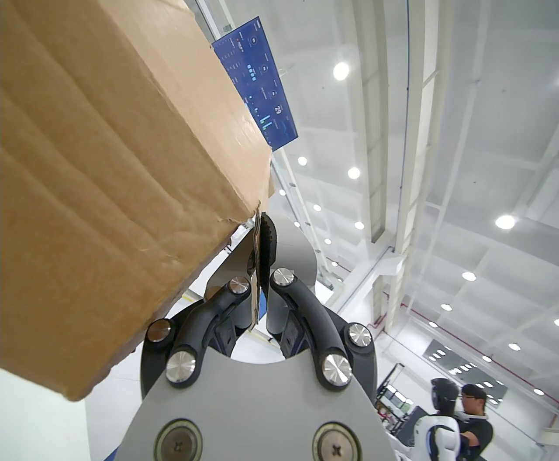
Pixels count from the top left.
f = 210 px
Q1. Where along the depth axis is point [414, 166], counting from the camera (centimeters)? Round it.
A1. approximately 290 cm

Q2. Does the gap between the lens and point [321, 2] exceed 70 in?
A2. yep

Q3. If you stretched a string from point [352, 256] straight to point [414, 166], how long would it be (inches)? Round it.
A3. approximately 142 in

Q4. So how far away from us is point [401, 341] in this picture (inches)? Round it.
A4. approximately 236 in

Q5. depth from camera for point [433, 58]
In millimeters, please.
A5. approximately 2065 mm

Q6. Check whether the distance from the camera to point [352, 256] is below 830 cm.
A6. yep

